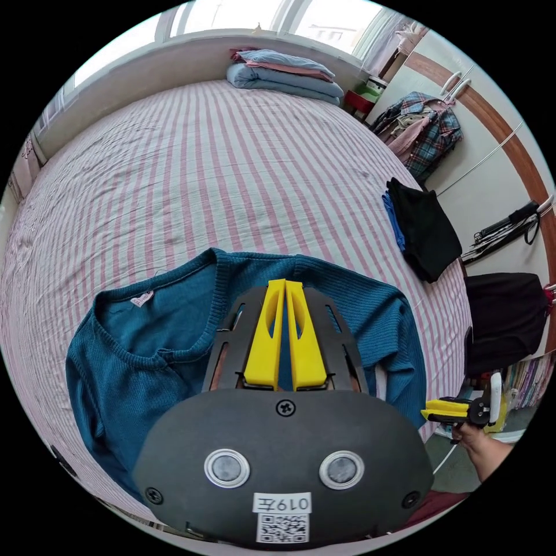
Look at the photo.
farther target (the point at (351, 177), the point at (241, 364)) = point at (351, 177)
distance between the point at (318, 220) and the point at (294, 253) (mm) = 101
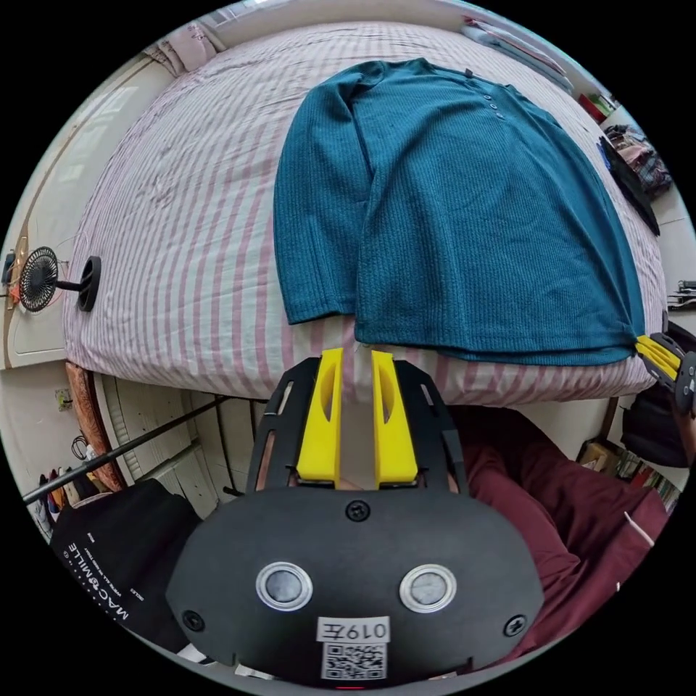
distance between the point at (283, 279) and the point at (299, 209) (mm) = 95
